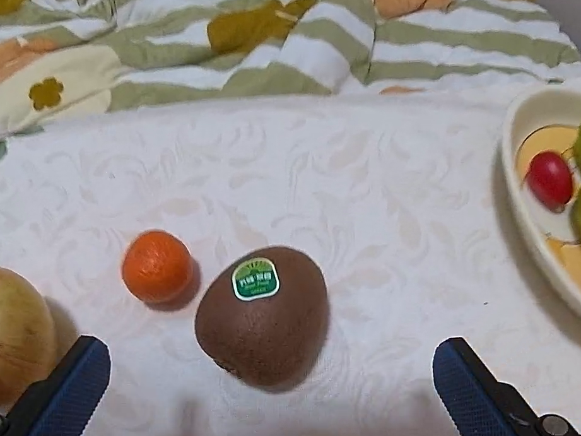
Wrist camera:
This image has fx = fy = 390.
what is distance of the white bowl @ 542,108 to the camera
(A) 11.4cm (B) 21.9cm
B
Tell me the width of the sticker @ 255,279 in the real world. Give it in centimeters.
1.9cm
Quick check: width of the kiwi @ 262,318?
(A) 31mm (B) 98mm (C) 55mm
C
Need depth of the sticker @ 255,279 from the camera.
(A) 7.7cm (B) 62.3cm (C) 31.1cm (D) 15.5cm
D
